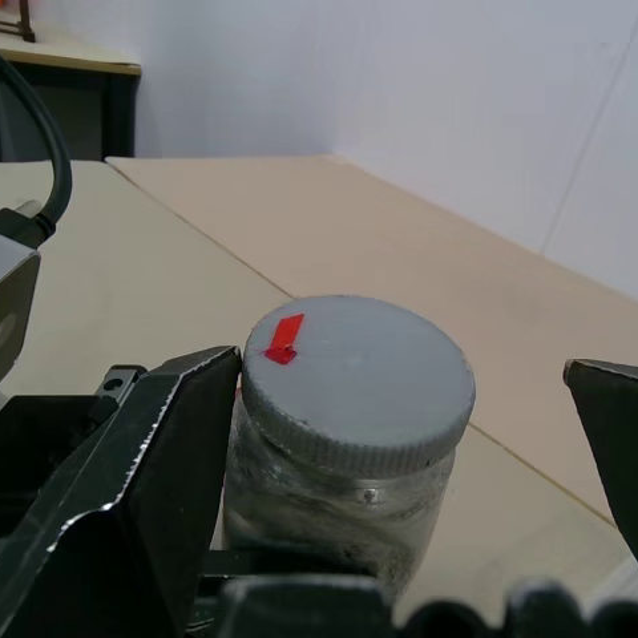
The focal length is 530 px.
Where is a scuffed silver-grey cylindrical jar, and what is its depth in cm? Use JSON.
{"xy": [352, 411], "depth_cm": 9.1}
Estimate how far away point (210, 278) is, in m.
0.427
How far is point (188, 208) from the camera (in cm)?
54.3
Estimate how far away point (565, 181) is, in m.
0.639
